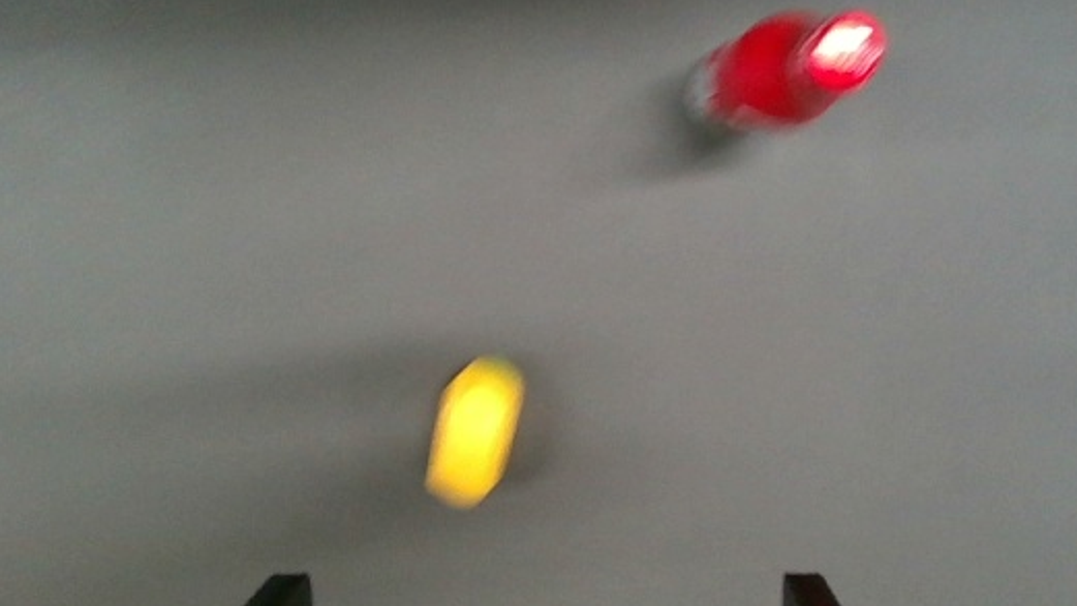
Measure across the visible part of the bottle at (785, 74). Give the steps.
Real size: about 4.7 cm
Edge pixels: (767, 19), (802, 123)
Size in the image = sqrt((802 - 767)^2 + (123 - 19)^2) = 110 px
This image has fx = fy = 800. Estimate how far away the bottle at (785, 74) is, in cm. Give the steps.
Depth = focal length * real size / size in the image = 800 * 4.7 / 110 = 34.2 cm
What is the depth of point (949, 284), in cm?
47.9
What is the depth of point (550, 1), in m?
0.43
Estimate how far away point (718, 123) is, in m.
0.45
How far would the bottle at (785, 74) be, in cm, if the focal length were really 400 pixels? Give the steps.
Depth = focal length * real size / size in the image = 400 * 4.7 / 110 = 17.1 cm
